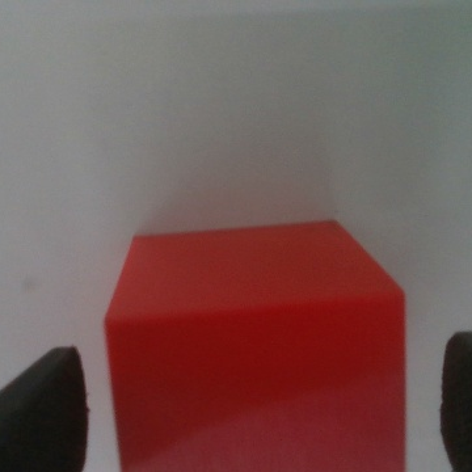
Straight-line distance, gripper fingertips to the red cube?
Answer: About 22 mm.
